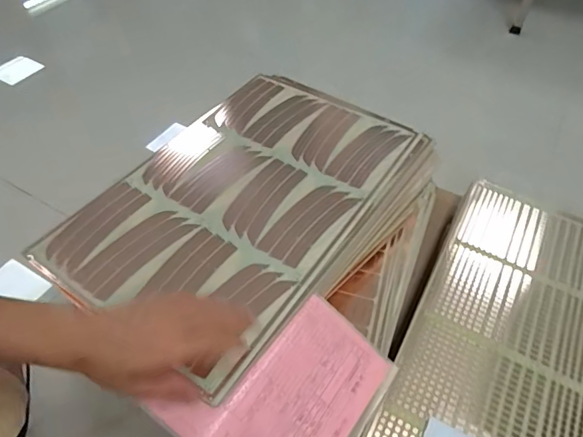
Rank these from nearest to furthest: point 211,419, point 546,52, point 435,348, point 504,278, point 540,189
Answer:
point 211,419, point 435,348, point 504,278, point 546,52, point 540,189

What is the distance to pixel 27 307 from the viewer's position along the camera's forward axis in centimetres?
36.3

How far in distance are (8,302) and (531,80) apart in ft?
6.382

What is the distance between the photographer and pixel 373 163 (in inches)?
26.33

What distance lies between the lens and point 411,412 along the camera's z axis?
54.3cm

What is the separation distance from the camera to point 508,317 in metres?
0.642

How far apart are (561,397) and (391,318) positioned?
24.1 cm

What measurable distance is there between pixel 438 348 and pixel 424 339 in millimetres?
23

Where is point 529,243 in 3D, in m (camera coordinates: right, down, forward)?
(0.408, 0.043, 0.727)

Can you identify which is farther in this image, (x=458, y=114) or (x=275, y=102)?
(x=458, y=114)

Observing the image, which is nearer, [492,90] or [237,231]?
[237,231]

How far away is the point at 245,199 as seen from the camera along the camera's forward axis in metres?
0.624

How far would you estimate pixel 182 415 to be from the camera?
43.2 cm

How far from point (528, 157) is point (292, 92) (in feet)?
4.800

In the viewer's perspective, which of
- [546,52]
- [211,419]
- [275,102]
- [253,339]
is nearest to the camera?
[211,419]

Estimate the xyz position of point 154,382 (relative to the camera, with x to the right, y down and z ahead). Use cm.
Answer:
(-12.8, 15.2, 39.3)

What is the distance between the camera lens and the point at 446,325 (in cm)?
62.9

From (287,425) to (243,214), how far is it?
10.97 inches

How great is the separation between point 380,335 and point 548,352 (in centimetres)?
25.3

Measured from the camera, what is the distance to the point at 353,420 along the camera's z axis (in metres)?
0.489

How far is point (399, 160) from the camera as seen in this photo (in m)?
0.680

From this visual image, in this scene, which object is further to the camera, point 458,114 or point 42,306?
point 458,114

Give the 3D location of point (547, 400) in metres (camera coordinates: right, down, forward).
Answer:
(0.339, 0.241, 0.564)
